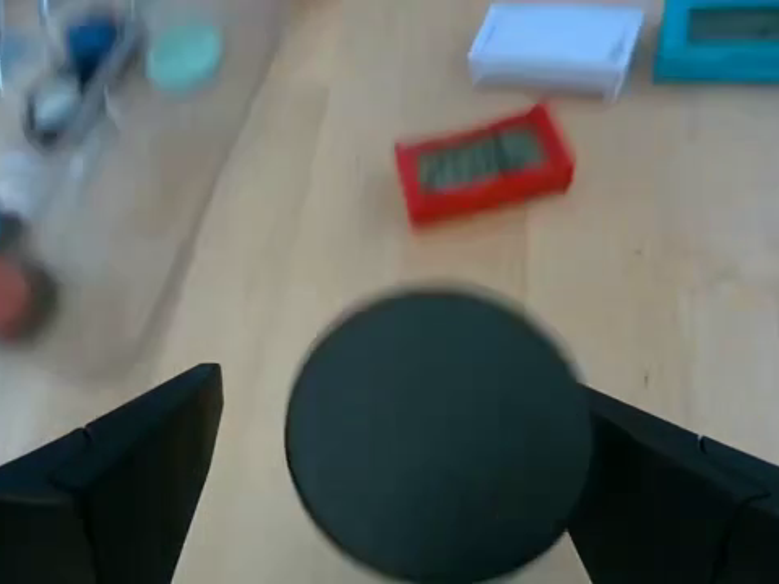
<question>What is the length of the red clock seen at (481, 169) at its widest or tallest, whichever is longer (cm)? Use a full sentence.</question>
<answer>The estimate for the length of the red clock seen at (481, 169) is 6.1 cm.</answer>
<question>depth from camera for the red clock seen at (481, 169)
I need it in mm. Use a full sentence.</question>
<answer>In camera coordinates, the red clock seen at (481, 169) has a depth of 203 mm.</answer>
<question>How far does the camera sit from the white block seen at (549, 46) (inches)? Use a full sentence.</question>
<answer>Measured from the camera, the white block seen at (549, 46) is 8.5 in away.</answer>
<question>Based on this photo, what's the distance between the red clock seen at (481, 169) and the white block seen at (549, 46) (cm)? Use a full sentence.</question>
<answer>The real-world distance between the red clock seen at (481, 169) and the white block seen at (549, 46) is approximately 6.5 cm.</answer>
